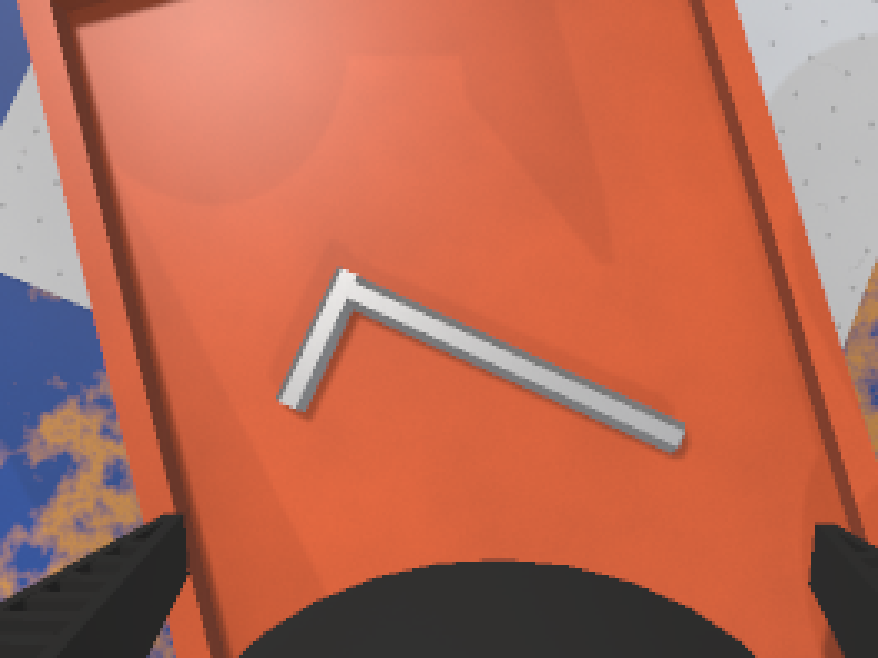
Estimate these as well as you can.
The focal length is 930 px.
| hand move to the tray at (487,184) (m; count left and up and forward as positive) | 0.003, 0.052, 0.073 |
| the hex key vertical displacement from TCP boresight, wrist camera (m; use signs: + is up) | 0.019 |
| estimated depth of the hex key (m) | 0.205 |
| left/right shift for the hex key (m; positive means left) | 0.008 |
